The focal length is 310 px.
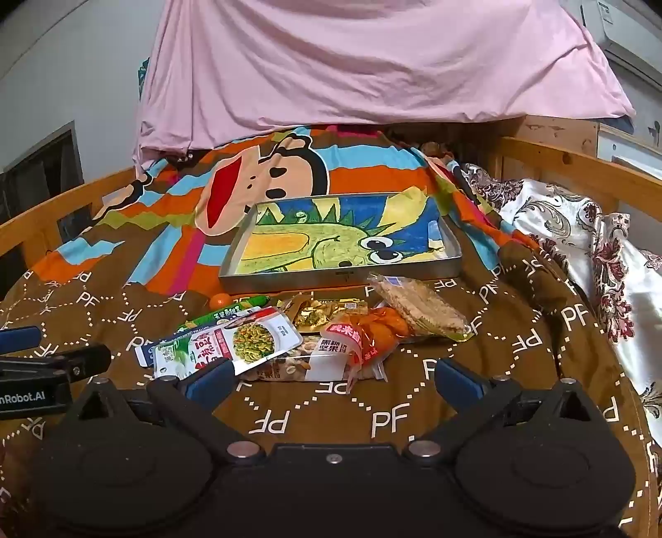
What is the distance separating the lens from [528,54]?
1.636 feet

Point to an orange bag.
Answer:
[368,331]

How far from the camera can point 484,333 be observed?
0.288m

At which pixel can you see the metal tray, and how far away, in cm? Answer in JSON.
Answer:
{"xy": [344, 279], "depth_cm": 41.9}

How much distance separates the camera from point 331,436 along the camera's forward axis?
0.720 ft

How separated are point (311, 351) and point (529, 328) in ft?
0.710

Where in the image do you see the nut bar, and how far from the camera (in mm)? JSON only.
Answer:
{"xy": [319, 360], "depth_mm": 274}

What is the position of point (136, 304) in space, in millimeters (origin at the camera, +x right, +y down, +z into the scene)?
(-276, 27, 367)

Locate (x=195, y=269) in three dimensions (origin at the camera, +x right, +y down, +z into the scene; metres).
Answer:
(-0.221, -0.025, 0.457)

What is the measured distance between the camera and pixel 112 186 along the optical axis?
2.278ft

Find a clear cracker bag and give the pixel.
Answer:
[418, 308]

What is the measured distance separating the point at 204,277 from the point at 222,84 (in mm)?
758

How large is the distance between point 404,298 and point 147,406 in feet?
0.897

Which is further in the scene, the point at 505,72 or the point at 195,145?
the point at 195,145

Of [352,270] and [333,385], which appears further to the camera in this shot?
[352,270]

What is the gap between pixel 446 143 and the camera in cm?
85.0

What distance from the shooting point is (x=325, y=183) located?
65.4cm

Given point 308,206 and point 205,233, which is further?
point 308,206

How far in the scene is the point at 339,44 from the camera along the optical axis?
0.659 m

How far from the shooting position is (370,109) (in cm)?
70.8

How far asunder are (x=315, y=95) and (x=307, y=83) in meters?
0.049

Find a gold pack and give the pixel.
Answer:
(327, 315)
